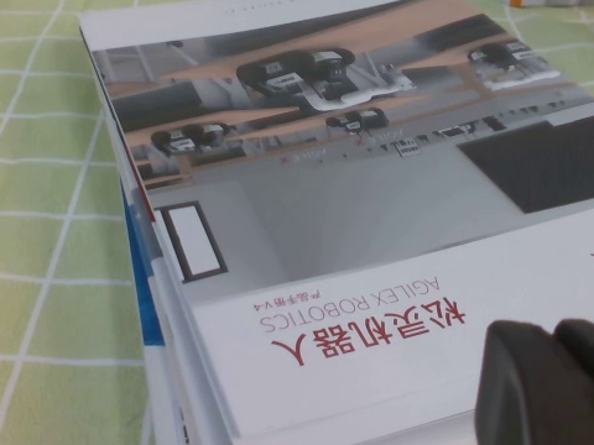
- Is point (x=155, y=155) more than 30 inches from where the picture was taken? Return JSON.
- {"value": false}
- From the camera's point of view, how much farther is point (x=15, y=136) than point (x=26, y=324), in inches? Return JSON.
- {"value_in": 3.7}
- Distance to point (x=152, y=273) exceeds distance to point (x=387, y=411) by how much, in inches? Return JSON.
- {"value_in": 2.4}
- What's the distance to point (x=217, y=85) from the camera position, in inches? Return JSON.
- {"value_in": 14.6}
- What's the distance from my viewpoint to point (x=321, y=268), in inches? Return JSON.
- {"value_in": 10.4}
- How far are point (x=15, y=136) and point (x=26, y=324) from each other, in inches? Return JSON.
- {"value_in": 5.2}
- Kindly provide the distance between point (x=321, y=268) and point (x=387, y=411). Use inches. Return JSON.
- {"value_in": 2.4}
